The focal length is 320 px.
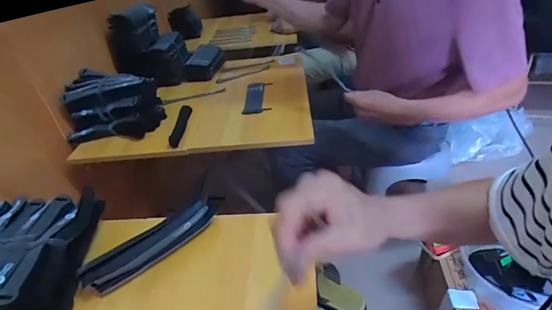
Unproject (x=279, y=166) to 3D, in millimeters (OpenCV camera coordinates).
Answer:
(11, 32, 905)

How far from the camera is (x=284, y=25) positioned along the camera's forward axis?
4.546 feet

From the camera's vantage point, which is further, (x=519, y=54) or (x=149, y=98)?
(x=149, y=98)

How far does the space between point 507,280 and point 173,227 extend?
2.157 feet

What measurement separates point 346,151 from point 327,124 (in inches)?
3.68

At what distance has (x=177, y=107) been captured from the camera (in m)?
0.90

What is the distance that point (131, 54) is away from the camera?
1.06m

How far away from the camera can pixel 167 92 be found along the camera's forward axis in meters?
0.98

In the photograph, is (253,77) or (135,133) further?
(253,77)

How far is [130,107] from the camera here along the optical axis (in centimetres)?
78.7

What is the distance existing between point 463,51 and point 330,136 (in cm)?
35.0

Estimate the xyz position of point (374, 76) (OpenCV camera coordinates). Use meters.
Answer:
(0.279, -0.223, 0.921)

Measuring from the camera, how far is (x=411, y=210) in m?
0.29

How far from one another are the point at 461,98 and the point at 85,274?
742 millimetres

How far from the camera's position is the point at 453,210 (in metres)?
0.32

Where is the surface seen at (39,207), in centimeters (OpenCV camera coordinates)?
(-38.6, 8.6, 53.0)

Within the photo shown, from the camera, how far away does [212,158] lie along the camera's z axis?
850mm

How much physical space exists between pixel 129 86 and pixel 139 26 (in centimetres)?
28.2

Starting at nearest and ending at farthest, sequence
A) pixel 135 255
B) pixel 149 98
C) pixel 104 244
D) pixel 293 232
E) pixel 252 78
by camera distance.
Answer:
pixel 293 232 → pixel 135 255 → pixel 104 244 → pixel 149 98 → pixel 252 78

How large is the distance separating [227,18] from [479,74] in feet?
4.54

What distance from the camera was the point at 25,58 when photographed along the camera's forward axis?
2.314 ft

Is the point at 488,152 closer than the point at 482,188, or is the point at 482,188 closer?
the point at 482,188

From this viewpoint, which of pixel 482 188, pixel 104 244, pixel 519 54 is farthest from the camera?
pixel 519 54
